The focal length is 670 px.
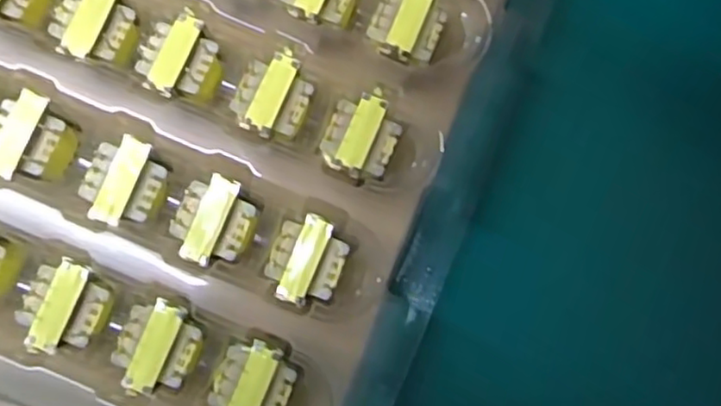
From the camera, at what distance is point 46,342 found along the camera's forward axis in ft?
0.465

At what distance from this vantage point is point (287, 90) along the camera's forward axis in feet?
0.504

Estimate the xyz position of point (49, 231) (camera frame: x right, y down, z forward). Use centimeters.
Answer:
(-6.5, 0.6, 14.0)

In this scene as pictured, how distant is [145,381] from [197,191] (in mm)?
42

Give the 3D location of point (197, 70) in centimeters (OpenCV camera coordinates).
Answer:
(-3.8, -3.1, 15.4)

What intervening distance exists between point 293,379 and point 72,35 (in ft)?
0.303

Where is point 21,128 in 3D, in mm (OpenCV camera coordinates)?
(-75, -16, 147)

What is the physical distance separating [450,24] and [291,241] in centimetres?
6.4

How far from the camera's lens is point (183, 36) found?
0.502 ft

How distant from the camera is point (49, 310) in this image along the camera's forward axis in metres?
0.142

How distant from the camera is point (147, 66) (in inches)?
6.08

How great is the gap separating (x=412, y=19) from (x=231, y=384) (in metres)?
0.093

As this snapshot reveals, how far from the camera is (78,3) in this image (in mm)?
153

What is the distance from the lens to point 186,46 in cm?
15.3

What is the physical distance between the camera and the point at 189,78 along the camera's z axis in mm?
153

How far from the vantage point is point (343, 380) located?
16.0 centimetres
